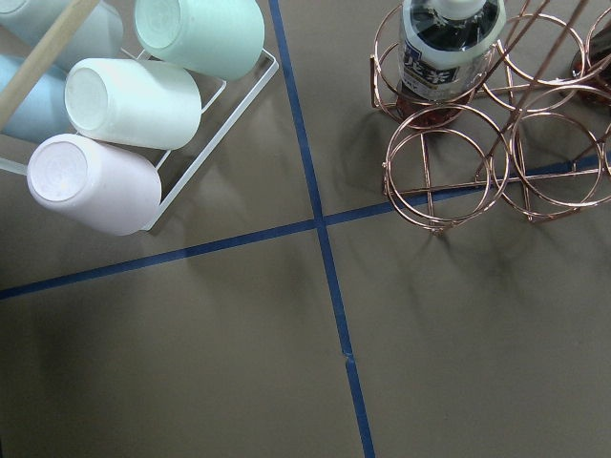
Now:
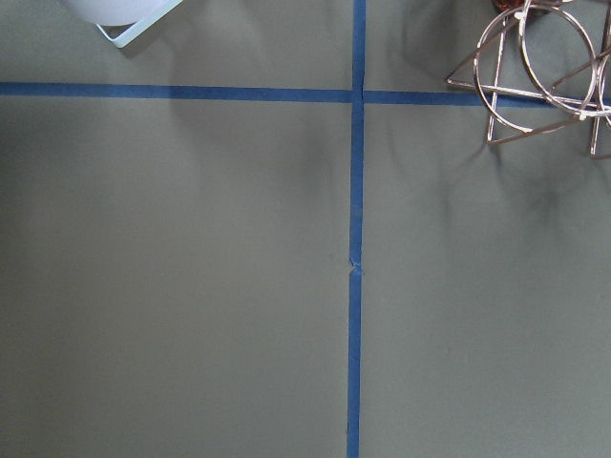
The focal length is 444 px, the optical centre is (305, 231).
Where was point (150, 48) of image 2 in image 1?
[167, 225]
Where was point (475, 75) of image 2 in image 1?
[398, 190]
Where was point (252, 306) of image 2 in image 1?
[274, 404]
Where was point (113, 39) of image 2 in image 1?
[143, 227]
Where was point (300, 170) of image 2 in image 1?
[288, 288]
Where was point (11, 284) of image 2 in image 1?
[103, 415]
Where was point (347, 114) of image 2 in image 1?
[314, 238]
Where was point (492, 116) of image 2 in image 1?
[430, 211]
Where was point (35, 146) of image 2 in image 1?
[105, 312]
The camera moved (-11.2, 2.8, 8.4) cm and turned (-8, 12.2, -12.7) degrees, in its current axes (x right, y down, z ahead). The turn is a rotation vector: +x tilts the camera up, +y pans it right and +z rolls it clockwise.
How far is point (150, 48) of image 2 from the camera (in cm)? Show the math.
Match in image 1: (167, 225)
Lens distortion: small
Without the rotation = (167, 225) rotated by (8, -12.2, 12.7) degrees = (64, 114)
Disparity in x = 64 - 150 = -86 px
Pixels from centre = 64 - 305 = -241 px
Depth = (focal length * move right - pixels from centre * move ahead) / disparity = (444 * (-11.2) - (-241) * 8.4) / (-86) = (-4972.8 - (-2024.4)) / (-86) = -2948.4 / (-86) = 34.3 cm
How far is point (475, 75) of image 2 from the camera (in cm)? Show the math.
Match in image 1: (398, 190)
Lens distortion: small
Without the rotation = (398, 190) rotated by (8, -12.2, 12.7) degrees = (317, 139)
Disparity in x = 317 - 475 = -158 px
Pixels from centre = 317 - 305 = 12 px
Depth = (focal length * move right - pixels from centre * move ahead) / disparity = (444 * (-11.2) - 12 * 8.4) / (-158) = (-4972.8 - 100.8) / (-158) = -5073.6 / (-158) = 32.1 cm
